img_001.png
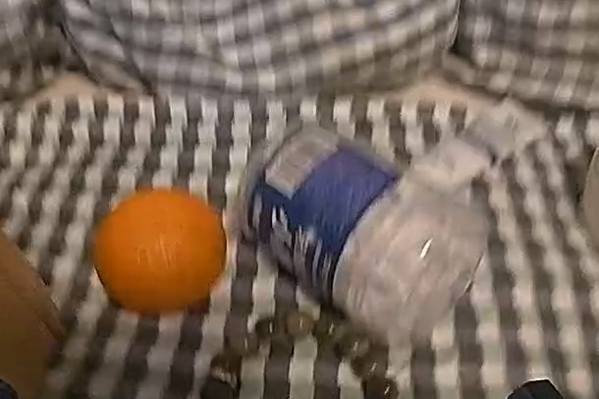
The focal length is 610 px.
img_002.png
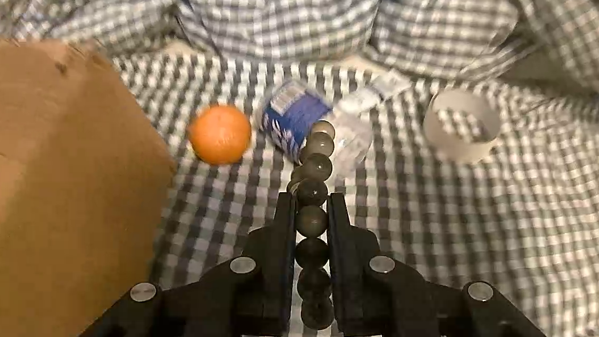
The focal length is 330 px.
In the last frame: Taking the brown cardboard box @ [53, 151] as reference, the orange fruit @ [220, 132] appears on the right side in the photo.
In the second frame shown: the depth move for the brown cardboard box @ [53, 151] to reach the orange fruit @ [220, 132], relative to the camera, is farther
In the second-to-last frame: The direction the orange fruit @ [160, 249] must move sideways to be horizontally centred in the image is right.
